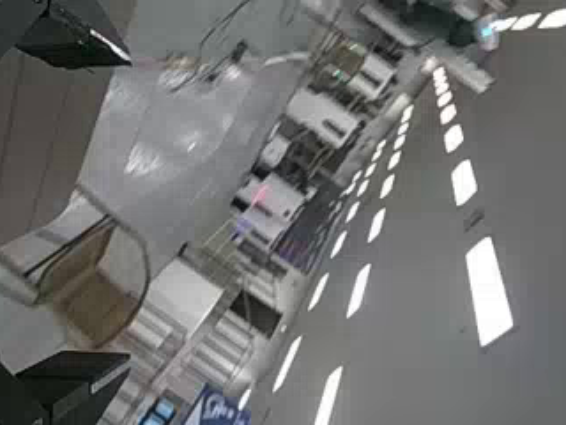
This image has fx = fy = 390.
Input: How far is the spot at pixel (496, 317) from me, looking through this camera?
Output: 2463 millimetres
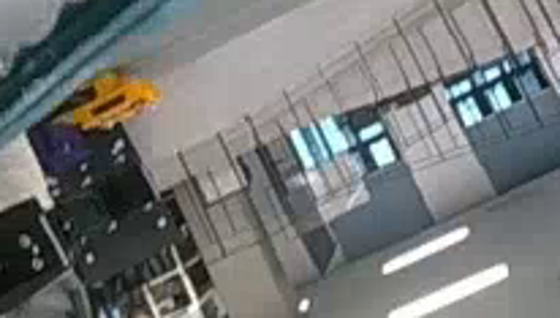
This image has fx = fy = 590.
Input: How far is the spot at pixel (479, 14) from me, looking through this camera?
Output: 4409 millimetres
